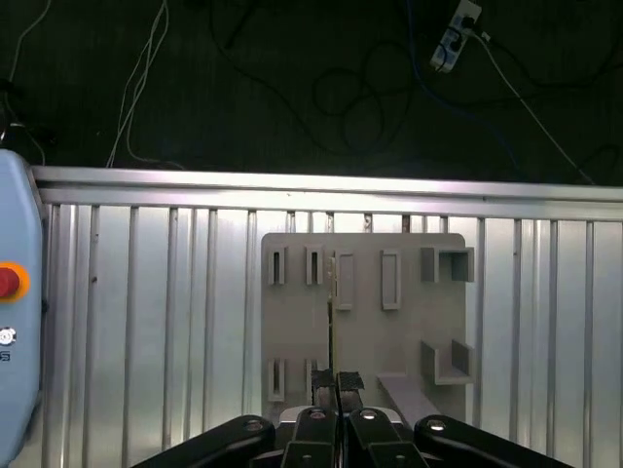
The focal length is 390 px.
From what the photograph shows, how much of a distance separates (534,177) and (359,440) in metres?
1.39

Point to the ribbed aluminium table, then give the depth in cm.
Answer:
(147,322), 38.8 cm

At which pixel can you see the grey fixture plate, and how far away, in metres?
(410, 332), 0.390 metres

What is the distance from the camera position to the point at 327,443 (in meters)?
0.10

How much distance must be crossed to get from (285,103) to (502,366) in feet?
3.44

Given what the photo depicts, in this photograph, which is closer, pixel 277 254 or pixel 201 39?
pixel 277 254

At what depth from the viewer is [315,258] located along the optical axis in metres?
0.38

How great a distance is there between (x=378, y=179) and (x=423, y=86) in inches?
39.59

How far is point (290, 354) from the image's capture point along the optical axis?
15.18 inches

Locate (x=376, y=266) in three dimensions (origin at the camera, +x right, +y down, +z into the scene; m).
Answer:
(0.067, 0.027, 0.390)

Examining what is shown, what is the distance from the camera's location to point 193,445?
0.325 feet

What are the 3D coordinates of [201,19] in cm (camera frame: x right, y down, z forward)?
(-34.8, -70.9, 123.4)

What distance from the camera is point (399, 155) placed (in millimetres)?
1247

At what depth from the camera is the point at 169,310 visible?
391 mm

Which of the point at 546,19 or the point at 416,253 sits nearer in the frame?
the point at 416,253

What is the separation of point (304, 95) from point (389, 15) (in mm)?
389

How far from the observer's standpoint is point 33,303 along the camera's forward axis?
354mm

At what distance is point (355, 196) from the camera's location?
1.317 ft

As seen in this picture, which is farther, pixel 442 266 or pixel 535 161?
pixel 535 161
